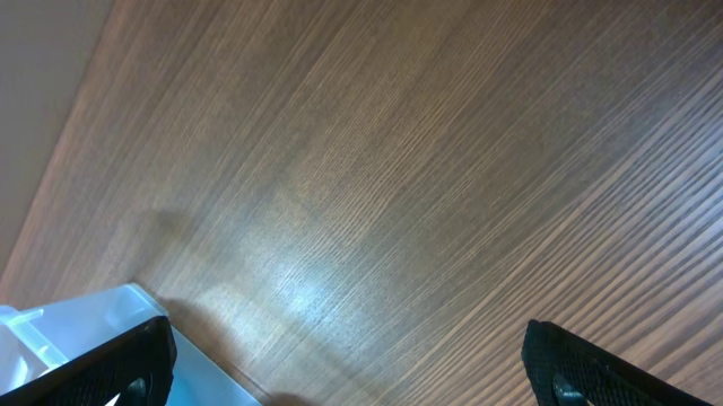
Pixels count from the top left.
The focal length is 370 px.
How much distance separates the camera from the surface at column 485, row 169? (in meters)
0.312 m

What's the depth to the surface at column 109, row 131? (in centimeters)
43.4 cm

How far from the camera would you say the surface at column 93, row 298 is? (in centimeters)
40.3 cm

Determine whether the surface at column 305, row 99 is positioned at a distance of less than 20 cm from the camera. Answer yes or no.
no

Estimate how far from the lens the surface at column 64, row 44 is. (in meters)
0.438 m

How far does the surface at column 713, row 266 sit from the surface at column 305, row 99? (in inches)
14.1 in

